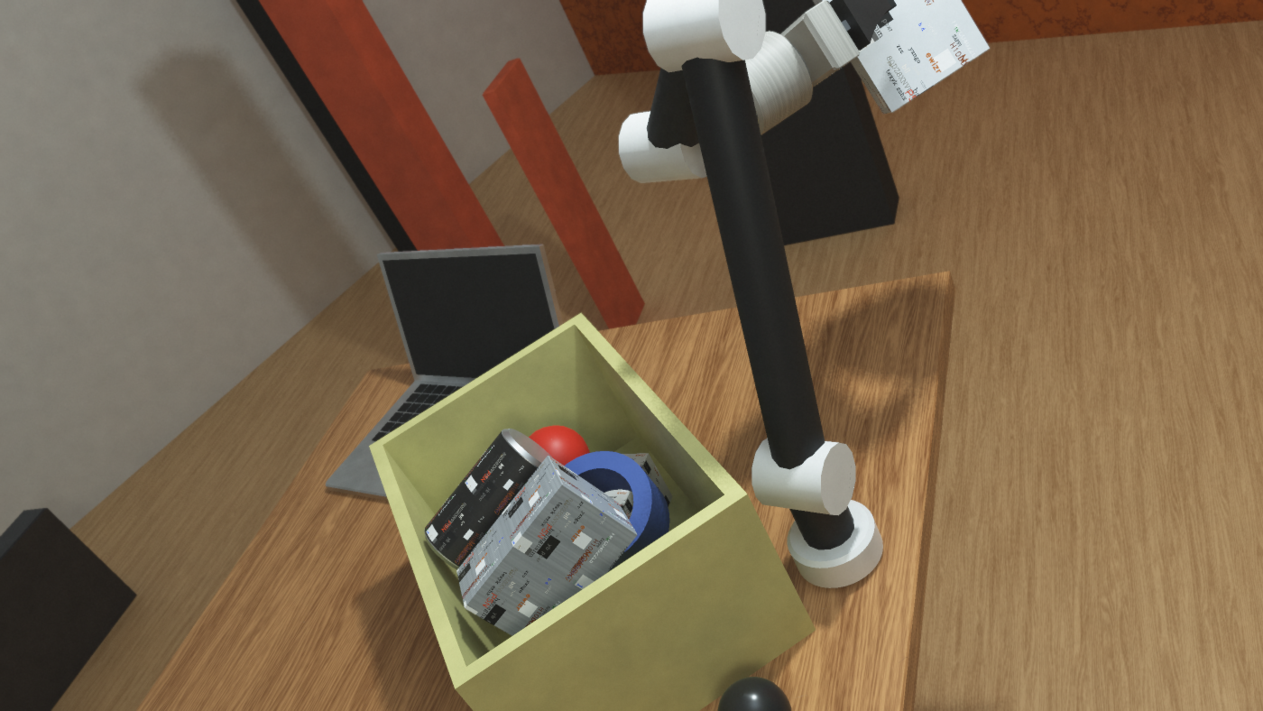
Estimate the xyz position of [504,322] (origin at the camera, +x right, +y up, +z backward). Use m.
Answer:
(-0.160, 0.042, -1.341)

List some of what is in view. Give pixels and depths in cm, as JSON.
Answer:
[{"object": "can", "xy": [483, 495], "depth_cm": 92.5}]

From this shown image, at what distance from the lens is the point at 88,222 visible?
3510 millimetres

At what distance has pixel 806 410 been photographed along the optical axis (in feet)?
2.79

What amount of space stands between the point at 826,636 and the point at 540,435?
0.32 metres

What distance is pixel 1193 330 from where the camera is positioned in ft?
7.17

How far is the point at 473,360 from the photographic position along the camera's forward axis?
1.41 metres

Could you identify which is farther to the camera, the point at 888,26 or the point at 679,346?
the point at 679,346

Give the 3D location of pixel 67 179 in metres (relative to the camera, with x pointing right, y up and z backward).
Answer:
(-1.834, 0.573, -3.447)

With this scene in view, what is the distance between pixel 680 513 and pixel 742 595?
0.23 meters

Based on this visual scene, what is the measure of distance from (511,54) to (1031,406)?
309.0 cm

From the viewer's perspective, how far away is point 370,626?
1.14 metres

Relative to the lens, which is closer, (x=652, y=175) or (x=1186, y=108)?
(x=652, y=175)

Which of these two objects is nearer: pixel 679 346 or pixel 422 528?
pixel 422 528

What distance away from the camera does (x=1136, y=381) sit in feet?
7.04

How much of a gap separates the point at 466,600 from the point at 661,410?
23.3cm

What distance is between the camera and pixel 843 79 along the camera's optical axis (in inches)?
106.52

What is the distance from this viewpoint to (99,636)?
116.79 inches
